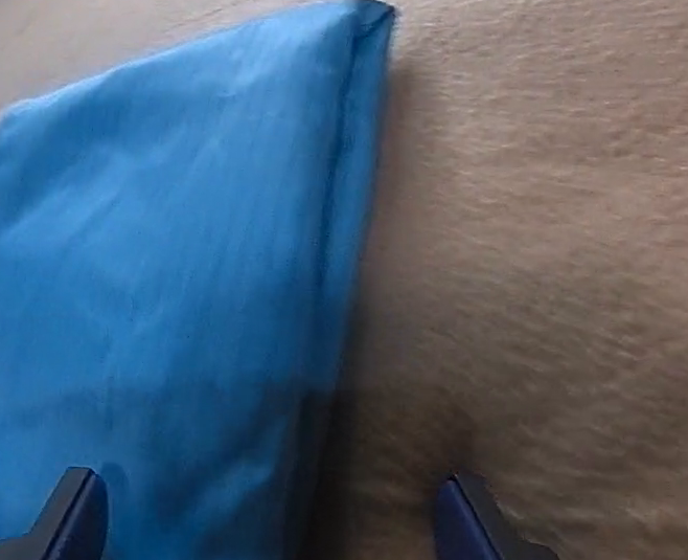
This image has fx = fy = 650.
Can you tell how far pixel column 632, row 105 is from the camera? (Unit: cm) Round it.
14 cm
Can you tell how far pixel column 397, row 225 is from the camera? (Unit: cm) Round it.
16 cm
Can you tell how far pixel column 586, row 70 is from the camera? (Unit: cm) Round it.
15 cm
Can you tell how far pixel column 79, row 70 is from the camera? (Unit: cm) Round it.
31 cm
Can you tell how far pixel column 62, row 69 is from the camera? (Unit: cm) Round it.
33 cm
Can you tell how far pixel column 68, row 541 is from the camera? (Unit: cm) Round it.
9 cm
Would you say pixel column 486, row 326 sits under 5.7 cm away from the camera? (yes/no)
no
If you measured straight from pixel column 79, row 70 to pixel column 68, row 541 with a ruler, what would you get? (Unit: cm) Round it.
29 cm
